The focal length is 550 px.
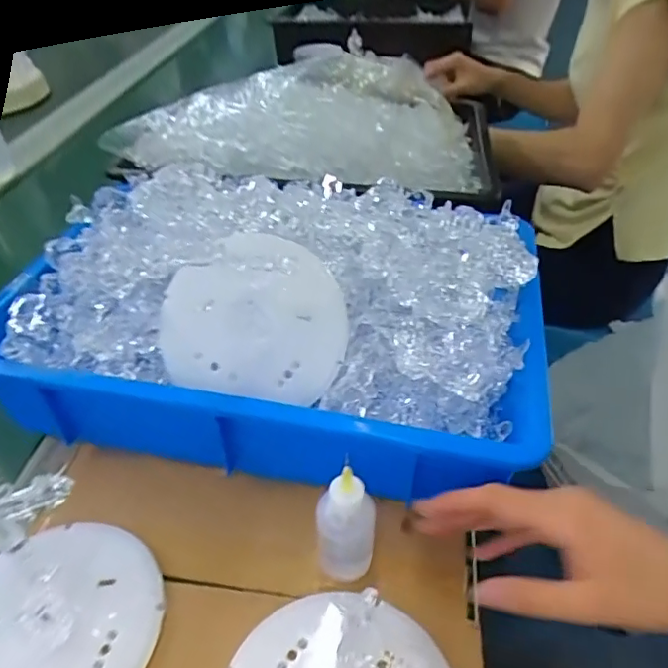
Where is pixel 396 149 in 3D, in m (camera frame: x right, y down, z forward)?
(0.067, -0.197, 0.589)

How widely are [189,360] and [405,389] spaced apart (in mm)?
153

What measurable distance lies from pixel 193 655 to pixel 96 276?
11.10 inches

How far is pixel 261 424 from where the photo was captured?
34.9cm

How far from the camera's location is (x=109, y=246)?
441 mm

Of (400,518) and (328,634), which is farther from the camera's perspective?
(400,518)

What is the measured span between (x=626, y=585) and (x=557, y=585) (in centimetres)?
3.3

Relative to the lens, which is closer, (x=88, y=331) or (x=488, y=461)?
(x=488, y=461)

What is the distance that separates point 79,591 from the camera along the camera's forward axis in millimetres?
346

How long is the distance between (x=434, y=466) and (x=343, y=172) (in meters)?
0.339

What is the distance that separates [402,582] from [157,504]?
0.177 meters

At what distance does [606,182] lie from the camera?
818 millimetres

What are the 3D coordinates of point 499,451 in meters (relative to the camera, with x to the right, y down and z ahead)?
(0.095, 0.068, 0.319)

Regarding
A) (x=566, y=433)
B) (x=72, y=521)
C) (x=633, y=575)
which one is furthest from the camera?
(x=566, y=433)

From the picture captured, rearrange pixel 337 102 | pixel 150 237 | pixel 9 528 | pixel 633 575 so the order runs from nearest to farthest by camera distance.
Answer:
pixel 633 575
pixel 9 528
pixel 150 237
pixel 337 102

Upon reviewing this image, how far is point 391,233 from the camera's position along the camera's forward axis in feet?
1.369

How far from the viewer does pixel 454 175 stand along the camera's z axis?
0.603 meters

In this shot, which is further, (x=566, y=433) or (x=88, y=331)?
(x=566, y=433)

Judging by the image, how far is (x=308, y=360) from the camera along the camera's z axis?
1.246 feet

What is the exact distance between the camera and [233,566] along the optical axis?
14.41 inches

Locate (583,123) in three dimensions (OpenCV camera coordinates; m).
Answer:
(0.300, -0.253, 0.666)

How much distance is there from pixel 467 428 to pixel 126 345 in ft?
0.816

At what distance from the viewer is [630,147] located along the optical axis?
2.472ft
